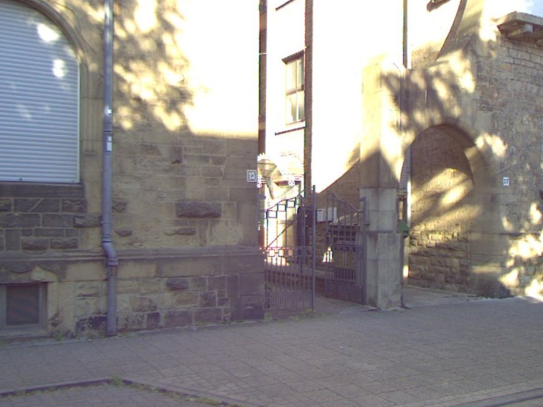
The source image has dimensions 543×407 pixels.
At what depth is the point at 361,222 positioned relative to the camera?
32.1 ft

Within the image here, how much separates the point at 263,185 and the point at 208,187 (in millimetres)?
11152

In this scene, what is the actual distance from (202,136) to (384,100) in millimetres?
3294

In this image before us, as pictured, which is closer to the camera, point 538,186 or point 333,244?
point 333,244

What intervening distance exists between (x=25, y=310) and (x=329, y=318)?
13.3ft

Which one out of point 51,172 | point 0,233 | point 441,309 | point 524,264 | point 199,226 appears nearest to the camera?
point 0,233

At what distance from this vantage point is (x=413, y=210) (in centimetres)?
1285

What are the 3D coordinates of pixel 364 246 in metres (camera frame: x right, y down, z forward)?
(1.52, 0.67, 9.78)

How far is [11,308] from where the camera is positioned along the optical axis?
7.08 m

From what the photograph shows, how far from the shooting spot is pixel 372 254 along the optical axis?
966 centimetres

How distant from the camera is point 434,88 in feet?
34.0

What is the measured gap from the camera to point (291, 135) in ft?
59.3

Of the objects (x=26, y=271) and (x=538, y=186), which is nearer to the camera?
(x=26, y=271)

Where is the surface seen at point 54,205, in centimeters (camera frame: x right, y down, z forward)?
(-260, 3, 722)

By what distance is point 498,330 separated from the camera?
26.0 ft

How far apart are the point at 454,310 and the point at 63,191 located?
6005mm

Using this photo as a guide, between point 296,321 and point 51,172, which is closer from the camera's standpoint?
point 51,172

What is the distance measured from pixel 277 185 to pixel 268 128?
1837 mm

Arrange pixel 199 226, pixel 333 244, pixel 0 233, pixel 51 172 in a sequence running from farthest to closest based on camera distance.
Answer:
1. pixel 333 244
2. pixel 199 226
3. pixel 51 172
4. pixel 0 233

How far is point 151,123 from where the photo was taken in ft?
25.6

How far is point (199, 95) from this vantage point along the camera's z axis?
8.13 m

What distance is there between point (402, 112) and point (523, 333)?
3.89 m

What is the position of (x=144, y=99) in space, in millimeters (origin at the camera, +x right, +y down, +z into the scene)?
(-1631, -1287, 7767)
